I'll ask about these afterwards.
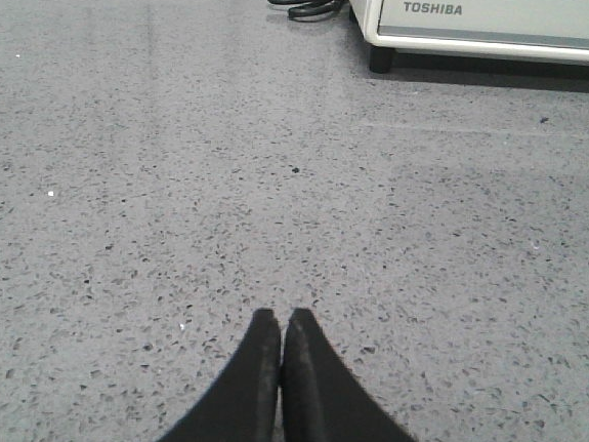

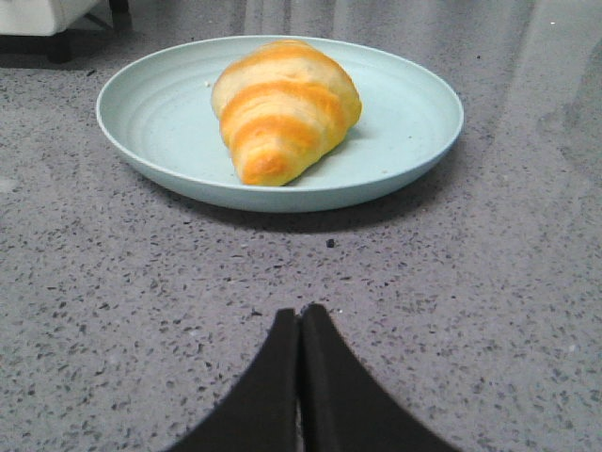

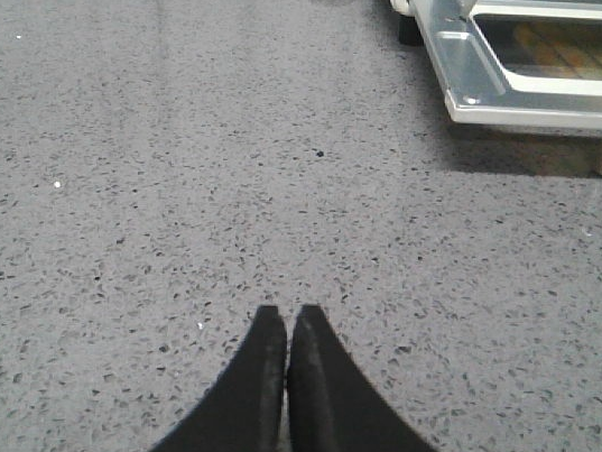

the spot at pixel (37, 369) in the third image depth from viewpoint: 16.2 centimetres
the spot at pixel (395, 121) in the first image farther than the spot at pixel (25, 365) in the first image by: 16.2 centimetres
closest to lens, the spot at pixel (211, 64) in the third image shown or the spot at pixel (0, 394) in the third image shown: the spot at pixel (0, 394) in the third image shown
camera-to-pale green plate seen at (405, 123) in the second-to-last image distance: 28.6 centimetres
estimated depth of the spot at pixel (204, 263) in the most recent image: 20.0 centimetres
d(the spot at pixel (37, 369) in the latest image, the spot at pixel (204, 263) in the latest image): 6.2 centimetres
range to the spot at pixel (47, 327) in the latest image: 17.4 centimetres
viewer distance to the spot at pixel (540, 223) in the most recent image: 22.8 centimetres
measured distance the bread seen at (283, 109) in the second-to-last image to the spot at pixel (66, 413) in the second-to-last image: 15.5 centimetres
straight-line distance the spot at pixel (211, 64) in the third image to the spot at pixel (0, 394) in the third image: 24.1 centimetres
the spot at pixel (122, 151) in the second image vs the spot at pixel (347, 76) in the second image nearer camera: the spot at pixel (122, 151) in the second image
